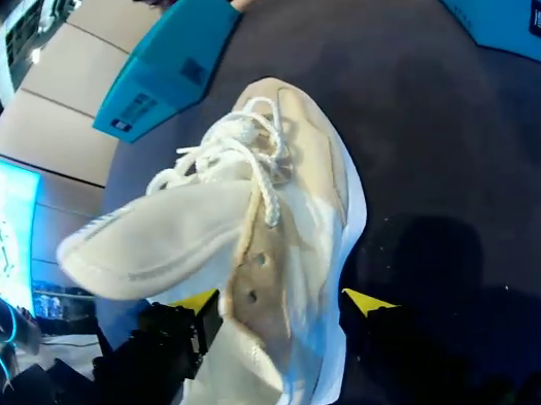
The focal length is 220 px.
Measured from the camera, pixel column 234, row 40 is 34 cm away.
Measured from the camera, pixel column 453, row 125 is 12 cm away.
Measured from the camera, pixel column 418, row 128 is 14 cm away.
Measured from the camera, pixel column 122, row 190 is 48 cm away.
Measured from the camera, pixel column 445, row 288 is 11 cm away.
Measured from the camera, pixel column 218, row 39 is 34 cm away.
